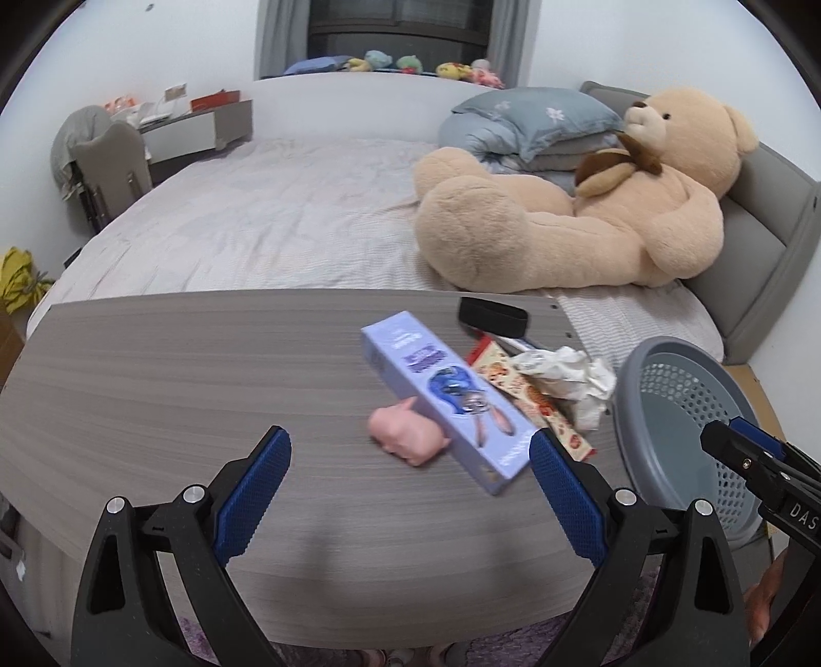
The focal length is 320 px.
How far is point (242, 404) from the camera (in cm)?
21.3
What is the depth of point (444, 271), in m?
0.458
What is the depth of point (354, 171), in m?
0.927
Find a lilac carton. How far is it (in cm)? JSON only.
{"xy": [488, 434], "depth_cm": 18.6}
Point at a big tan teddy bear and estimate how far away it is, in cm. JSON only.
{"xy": [614, 237], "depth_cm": 52.9}
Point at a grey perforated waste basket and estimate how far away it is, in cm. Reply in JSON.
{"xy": [671, 390], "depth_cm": 32.2}
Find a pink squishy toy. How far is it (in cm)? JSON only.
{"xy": [406, 434], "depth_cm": 18.4}
